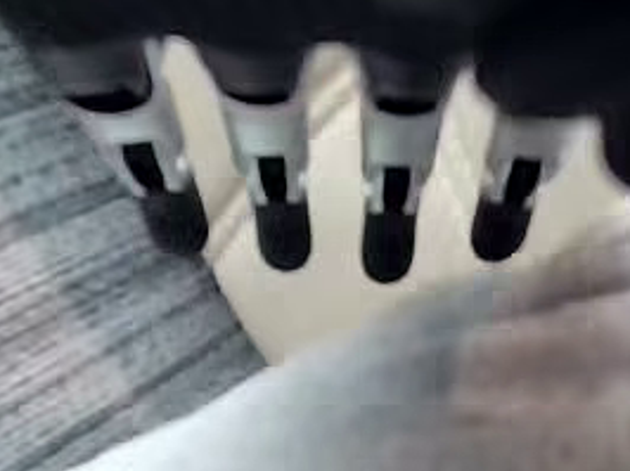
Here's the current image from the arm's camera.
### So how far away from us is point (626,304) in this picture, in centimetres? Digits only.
8.6

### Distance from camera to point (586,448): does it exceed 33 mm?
Yes.

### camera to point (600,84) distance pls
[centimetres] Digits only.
5.8

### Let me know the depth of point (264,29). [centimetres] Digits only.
6.8

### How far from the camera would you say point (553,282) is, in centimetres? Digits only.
9.8

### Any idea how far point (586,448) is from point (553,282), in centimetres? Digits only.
3.0

